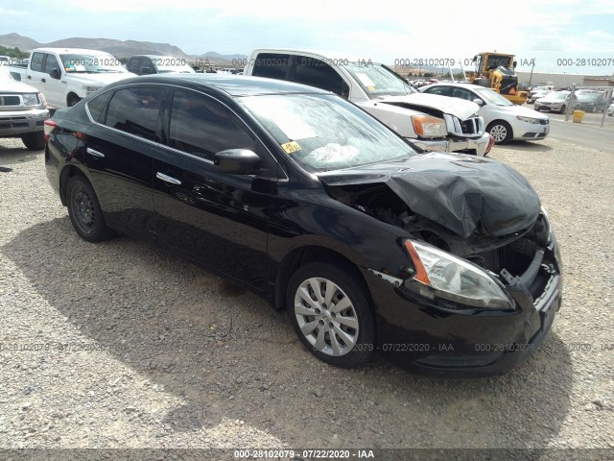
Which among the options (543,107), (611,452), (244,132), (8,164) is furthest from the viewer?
(543,107)

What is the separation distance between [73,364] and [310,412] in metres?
1.51

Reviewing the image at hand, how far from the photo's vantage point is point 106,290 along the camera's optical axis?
3695 millimetres

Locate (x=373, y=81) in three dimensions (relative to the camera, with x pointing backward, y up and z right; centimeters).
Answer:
(-768, 250, 112)

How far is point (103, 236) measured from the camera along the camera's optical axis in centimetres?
445

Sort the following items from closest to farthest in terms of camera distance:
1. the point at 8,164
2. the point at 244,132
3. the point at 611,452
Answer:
the point at 611,452 < the point at 244,132 < the point at 8,164

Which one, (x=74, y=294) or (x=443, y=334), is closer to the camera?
(x=443, y=334)

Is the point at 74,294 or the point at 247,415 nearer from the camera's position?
the point at 247,415

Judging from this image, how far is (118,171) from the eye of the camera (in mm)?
3910

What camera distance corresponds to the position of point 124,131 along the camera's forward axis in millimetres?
3916

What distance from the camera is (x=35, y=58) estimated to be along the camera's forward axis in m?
12.1

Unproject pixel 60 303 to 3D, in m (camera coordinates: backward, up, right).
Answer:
(-3.48, -0.56, -1.86)

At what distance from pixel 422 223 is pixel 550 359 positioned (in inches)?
51.9

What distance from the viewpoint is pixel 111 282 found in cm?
382

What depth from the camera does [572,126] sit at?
20.2 metres

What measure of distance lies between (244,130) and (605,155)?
40.2 ft

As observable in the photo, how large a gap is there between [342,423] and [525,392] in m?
1.14

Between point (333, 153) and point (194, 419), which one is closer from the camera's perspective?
point (194, 419)

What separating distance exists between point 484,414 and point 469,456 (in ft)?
1.12

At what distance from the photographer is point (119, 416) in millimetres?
2469

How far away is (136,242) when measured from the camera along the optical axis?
4621mm

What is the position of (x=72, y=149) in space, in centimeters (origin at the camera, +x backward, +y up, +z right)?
(-434, 77, -222)

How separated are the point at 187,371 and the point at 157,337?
17.4 inches
